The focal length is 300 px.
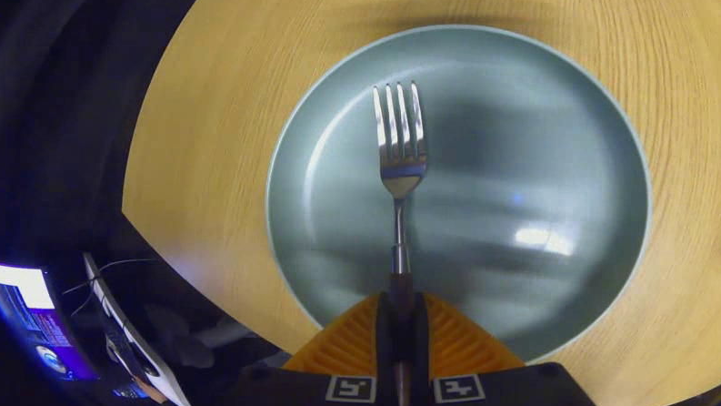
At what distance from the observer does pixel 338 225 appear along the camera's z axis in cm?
17.9

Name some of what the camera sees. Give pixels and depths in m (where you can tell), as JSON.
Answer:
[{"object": "lit screen", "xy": [30, 307]}, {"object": "metal fork", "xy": [399, 152], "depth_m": 0.158}, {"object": "round wooden table", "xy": [270, 70], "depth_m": 0.224}, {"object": "grey-blue plate", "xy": [544, 116], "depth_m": 0.126}]

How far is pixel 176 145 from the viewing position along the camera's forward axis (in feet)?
0.935

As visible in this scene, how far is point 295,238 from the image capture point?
0.184 metres

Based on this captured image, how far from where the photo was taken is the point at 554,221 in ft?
0.410

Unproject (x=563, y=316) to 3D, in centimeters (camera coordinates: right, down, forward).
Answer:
(9.8, 6.9, 11.4)

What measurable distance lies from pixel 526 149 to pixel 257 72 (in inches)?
8.96

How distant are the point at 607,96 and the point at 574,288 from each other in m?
0.110

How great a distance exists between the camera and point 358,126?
0.171m

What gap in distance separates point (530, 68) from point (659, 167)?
0.101 m

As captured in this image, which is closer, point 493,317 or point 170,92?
point 493,317

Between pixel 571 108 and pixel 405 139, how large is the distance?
93 mm

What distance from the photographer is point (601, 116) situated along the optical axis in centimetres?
10.4

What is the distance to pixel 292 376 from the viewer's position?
7.0 cm

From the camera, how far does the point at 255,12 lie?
0.809ft

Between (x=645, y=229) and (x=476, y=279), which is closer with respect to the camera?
(x=645, y=229)

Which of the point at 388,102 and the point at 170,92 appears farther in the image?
the point at 170,92

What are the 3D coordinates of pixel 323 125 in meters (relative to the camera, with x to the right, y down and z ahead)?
(-0.024, -0.053, 0.175)
